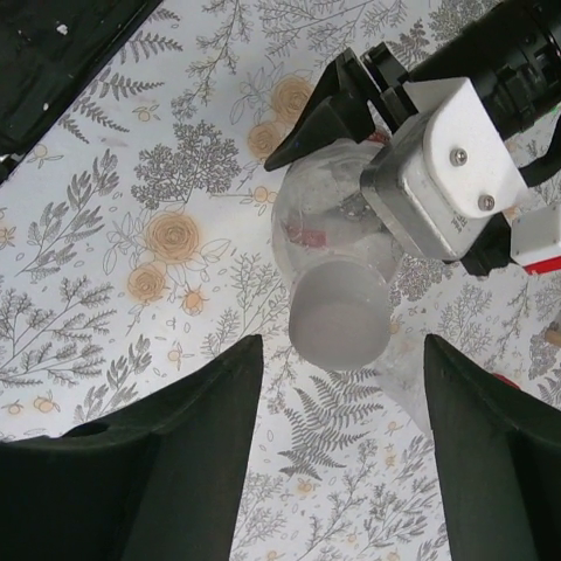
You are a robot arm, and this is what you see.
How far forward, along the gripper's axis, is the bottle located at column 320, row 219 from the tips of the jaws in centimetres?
Ignoring sideways offset, the bottle is ahead of the fingertips along the gripper's pointing direction by 5.2 centimetres.
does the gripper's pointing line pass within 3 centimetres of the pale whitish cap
Yes.
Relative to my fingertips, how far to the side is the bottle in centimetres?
The horizontal offset in the image from the tool tip to the bottle is 0.9 centimetres left.
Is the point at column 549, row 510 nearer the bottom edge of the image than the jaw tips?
Yes.
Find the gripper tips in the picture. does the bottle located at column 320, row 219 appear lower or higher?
The bottle located at column 320, row 219 is higher in the picture.
